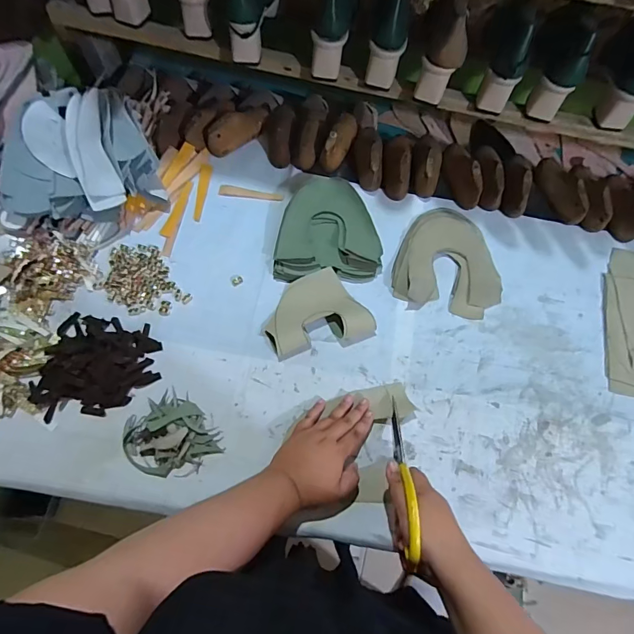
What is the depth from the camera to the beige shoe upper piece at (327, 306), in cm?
62.7
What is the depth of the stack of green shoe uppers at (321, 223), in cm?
68.0
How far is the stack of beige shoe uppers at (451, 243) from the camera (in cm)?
67.9
